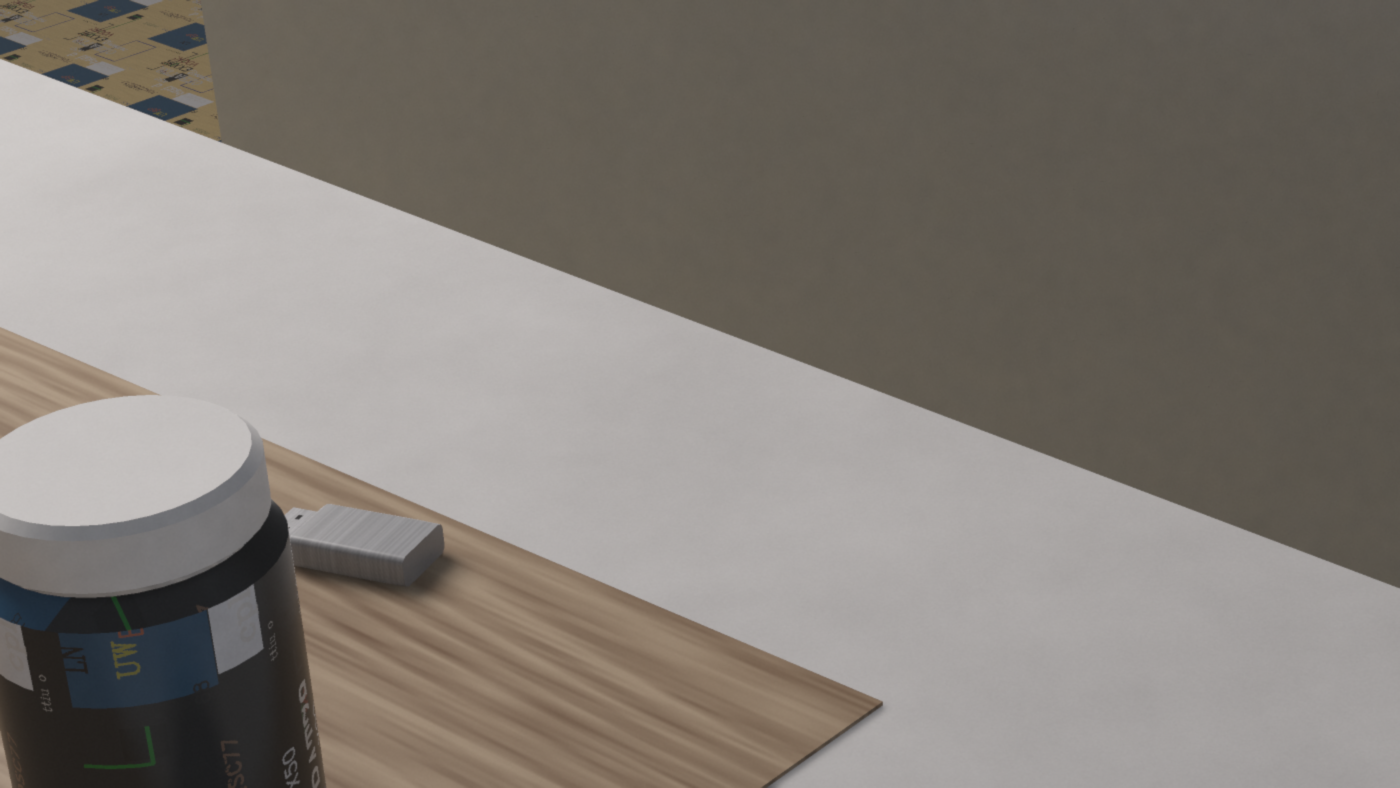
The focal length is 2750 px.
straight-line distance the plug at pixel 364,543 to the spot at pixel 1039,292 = 40.9 cm.
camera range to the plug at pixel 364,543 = 66.2 cm.
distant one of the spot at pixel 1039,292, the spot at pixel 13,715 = The spot at pixel 1039,292.
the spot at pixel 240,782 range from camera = 52.2 cm.
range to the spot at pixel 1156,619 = 62.7 cm.
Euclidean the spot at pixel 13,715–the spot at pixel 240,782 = 4.4 cm.
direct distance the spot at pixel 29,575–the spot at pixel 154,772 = 4.5 cm.
